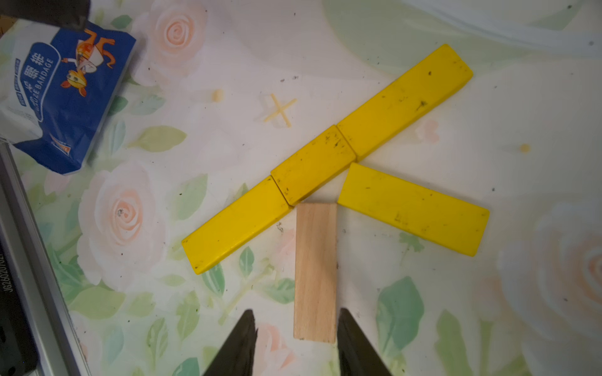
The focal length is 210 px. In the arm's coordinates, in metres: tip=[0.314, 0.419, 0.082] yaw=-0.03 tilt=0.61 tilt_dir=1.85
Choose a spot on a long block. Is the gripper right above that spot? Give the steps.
Long block: pixel (262, 206)
Where the gripper would land: (312, 283)
Offset right in the image ≈ -0.040 m
Offset up in the image ≈ 0.050 m
Image right, in the arm's axes = (cos(yaw), sin(yaw)) = (cos(-0.03), sin(-0.03)) = (1.000, -0.030)
Image up, in the arm's axes = (-sin(yaw), cos(yaw)) = (0.030, 1.000)
Move = offset right * image right + offset up * image up = -0.040 * (1.000, -0.030) + 0.050 * (0.030, 1.000) = (-0.038, 0.051) m
Goal = tip + move = (0.314, 0.419) + (-0.038, 0.051) = (0.276, 0.470) m
Length of the move = sqrt((-0.038)^2 + 0.051^2) = 0.064 m
Lined up (within 0.02 m)? 0.064 >= 0.02, so no
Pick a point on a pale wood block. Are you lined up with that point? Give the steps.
Pale wood block: pixel (316, 216)
Where the gripper would land: (312, 283)
Offset right in the image ≈ 0.003 m
Offset up in the image ≈ 0.044 m
Image right, in the arm's axes = (cos(yaw), sin(yaw)) = (cos(-0.03), sin(-0.03)) = (1.000, -0.030)
Image up, in the arm's axes = (-sin(yaw), cos(yaw)) = (0.030, 1.000)
Move = offset right * image right + offset up * image up = 0.003 * (1.000, -0.030) + 0.044 * (0.030, 1.000) = (0.004, 0.044) m
Goal = tip + move = (0.314, 0.419) + (0.004, 0.044) = (0.318, 0.463) m
Length of the move = sqrt(0.004^2 + 0.044^2) = 0.044 m
Lined up (within 0.02 m)? 0.044 >= 0.02, so no
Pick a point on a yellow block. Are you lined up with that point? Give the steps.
Yellow block: pixel (433, 216)
Where the gripper would land: (312, 283)
Offset right in the image ≈ 0.080 m
Offset up in the image ≈ 0.044 m
Image right, in the arm's axes = (cos(yaw), sin(yaw)) = (cos(-0.03), sin(-0.03)) = (1.000, -0.030)
Image up, in the arm's axes = (-sin(yaw), cos(yaw)) = (0.030, 1.000)
Move = offset right * image right + offset up * image up = 0.080 * (1.000, -0.030) + 0.044 * (0.030, 1.000) = (0.081, 0.042) m
Goal = tip + move = (0.314, 0.419) + (0.081, 0.042) = (0.395, 0.461) m
Length of the move = sqrt(0.081^2 + 0.042^2) = 0.091 m
Lined up (within 0.02 m)? 0.091 >= 0.02, so no
